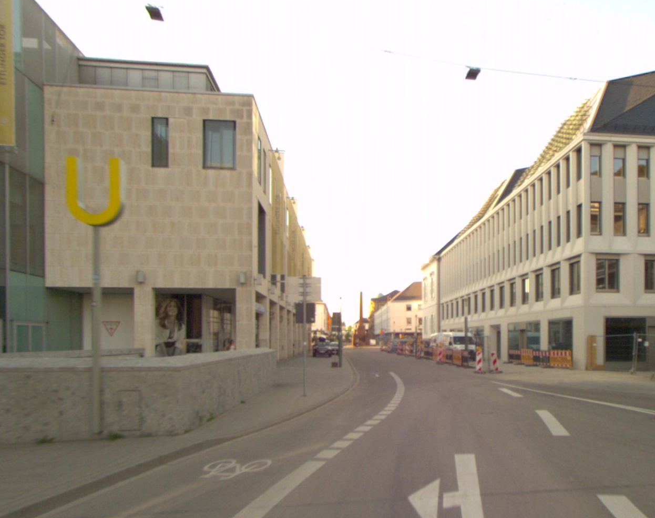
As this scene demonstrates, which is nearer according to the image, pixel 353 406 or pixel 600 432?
pixel 600 432

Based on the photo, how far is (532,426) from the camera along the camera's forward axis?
814 centimetres

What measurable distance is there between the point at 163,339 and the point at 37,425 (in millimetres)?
21408

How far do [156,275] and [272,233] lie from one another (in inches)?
315

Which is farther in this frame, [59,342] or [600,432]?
[59,342]

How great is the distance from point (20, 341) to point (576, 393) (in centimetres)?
2346

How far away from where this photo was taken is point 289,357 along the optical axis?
1574 inches

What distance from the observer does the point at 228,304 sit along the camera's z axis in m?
34.0

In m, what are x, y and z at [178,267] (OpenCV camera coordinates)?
(-7.14, 0.63, 25.54)

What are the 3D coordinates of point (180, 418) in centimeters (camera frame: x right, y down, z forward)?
(-224, 252, 759)

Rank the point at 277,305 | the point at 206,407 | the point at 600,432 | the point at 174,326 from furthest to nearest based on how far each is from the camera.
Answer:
the point at 277,305 → the point at 174,326 → the point at 206,407 → the point at 600,432

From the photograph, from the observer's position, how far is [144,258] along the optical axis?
84.0ft

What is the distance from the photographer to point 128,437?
294 inches

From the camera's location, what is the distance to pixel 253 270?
2536 cm

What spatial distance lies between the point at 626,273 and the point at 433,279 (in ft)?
140

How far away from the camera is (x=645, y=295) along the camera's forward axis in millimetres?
24764

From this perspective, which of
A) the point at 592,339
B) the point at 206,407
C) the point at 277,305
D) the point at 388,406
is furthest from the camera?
the point at 277,305

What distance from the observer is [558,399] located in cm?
1202

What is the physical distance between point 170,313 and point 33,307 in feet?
20.5

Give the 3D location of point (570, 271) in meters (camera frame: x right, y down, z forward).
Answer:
(14.63, 0.63, 27.11)

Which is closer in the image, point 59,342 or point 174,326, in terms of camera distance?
point 59,342

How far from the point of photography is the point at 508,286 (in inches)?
1477

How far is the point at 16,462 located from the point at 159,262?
19.1 metres
